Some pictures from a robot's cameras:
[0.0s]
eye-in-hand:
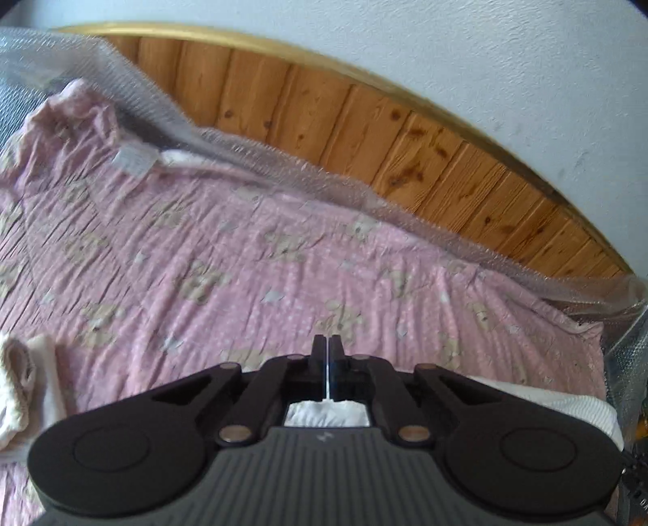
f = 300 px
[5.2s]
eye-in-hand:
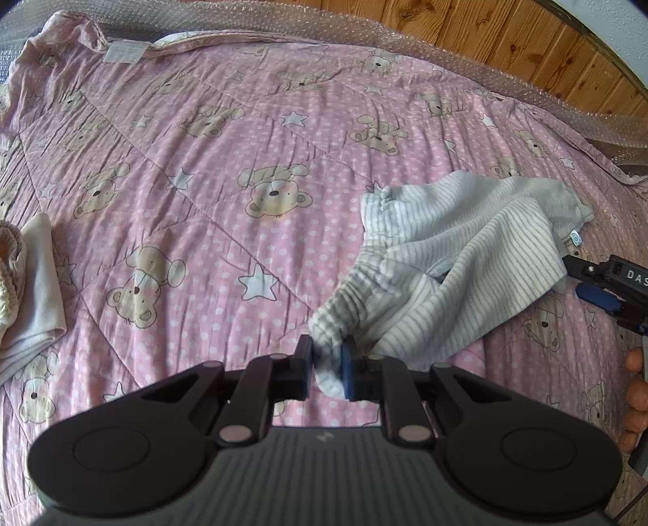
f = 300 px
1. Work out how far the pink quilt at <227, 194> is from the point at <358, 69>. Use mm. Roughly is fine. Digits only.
282
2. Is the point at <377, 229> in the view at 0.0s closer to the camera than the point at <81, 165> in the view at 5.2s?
no
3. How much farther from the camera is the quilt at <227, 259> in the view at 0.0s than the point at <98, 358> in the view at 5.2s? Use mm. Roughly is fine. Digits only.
165
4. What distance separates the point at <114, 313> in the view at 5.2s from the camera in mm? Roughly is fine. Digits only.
177
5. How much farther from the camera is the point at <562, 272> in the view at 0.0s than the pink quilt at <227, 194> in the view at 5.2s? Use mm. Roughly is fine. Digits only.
286
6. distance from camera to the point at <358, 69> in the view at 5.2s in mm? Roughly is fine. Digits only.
352
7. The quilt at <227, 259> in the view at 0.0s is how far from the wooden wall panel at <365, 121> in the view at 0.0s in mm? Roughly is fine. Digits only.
276
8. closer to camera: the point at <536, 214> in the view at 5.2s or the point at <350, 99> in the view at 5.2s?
point at <536, 214> in the view at 5.2s
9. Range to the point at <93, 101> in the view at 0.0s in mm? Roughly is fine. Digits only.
302
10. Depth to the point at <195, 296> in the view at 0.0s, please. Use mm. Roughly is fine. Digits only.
289
